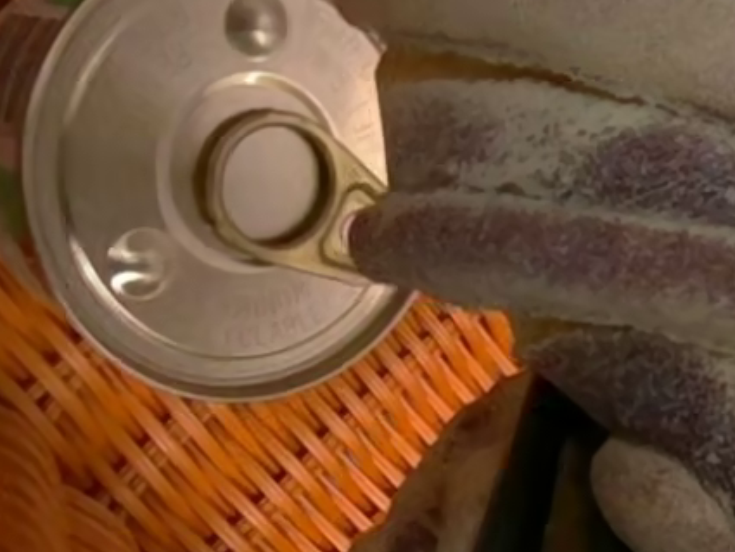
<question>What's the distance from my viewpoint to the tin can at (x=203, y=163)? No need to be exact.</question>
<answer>Somewhere near 16 cm.</answer>
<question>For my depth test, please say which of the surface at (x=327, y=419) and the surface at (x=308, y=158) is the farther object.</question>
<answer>The surface at (x=327, y=419), I'd say.</answer>
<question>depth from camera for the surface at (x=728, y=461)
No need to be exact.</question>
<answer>Around 8 cm.</answer>
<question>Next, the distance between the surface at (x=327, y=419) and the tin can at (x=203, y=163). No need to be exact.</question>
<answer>~8 cm</answer>
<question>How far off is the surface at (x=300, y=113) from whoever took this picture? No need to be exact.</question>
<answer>17 cm or so.</answer>
